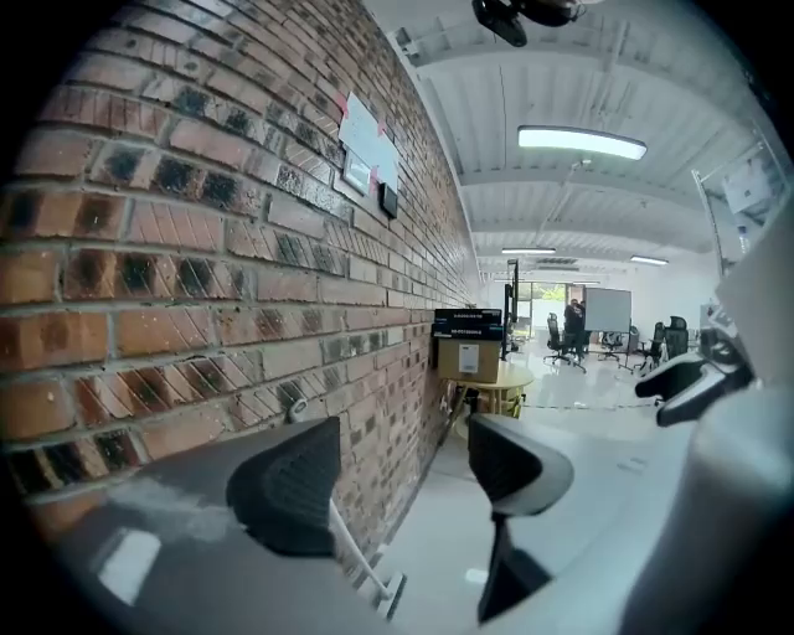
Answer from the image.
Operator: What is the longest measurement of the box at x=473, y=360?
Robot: 0.31 metres
